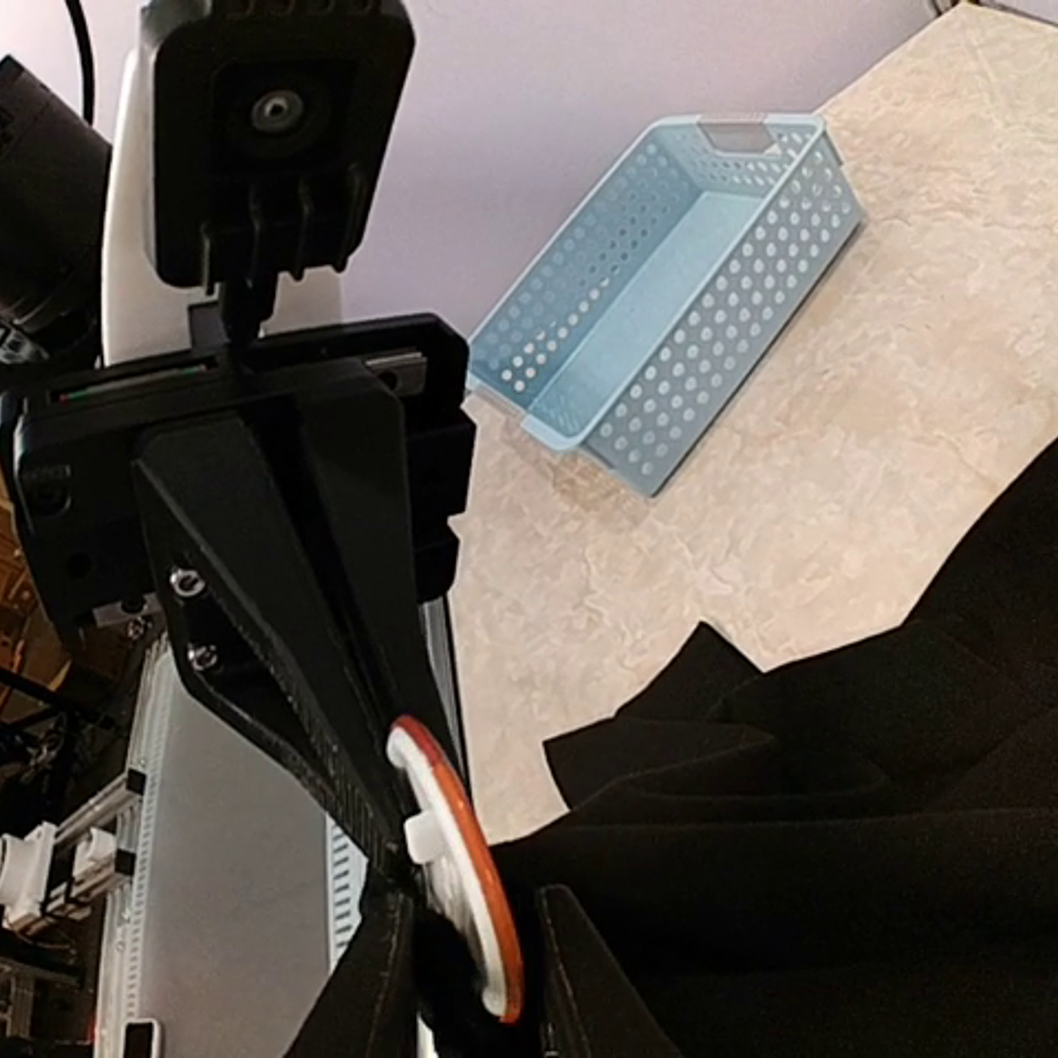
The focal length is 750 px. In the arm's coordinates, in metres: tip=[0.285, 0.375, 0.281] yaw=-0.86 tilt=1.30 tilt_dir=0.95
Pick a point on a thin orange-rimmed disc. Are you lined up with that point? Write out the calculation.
Thin orange-rimmed disc: at (486, 880)
Spot straight below the gripper: (874, 997)
Offset right in the picture ≈ 0.012 m, ignoring height (the point only appears left of the landing spot because of the viewpoint)
Offset up in the picture ≈ 0.000 m
Picture right, in the arm's axes = (cos(yaw), sin(yaw)) = (cos(-0.86), sin(-0.86)) = (0.652, -0.758)
Picture up, in the arm's axes = (-sin(yaw), cos(yaw)) = (0.758, 0.652)
Move = offset right × picture right + offset up × picture up = 0.012 × (0.652, -0.758) + 0.000 × (0.758, 0.652) = (0.008, -0.009) m
Target = tip + move = (0.285, 0.375) + (0.008, -0.009) = (0.293, 0.366) m
Distance to move = √(0.008² + (-0.009)²) = 0.012 m
Lined up (within 0.02 m)? 0.012 < 0.02, so yes
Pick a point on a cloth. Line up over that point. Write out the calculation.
Cloth: at (962, 783)
Spot straight below the gripper: (874, 997)
Offset right in the picture ≈ 0.063 m
Offset up in the picture ≈ 0.073 m
Picture right, in the arm's axes = (cos(yaw), sin(yaw)) = (cos(-0.86), sin(-0.86)) = (0.652, -0.758)
Picture up, in the arm's axes = (-sin(yaw), cos(yaw)) = (0.758, 0.652)
Move = offset right × picture right + offset up × picture up = 0.063 × (0.652, -0.758) + 0.073 × (0.758, 0.652) = (0.096, 0.000) m
Target = tip + move = (0.285, 0.375) + (0.096, 0.000) = (0.381, 0.375) m
Distance to move = √(0.096² + 0.000²) = 0.096 m
Lined up to begin with (within 0.02 m)? 0.096 ≥ 0.02, so no
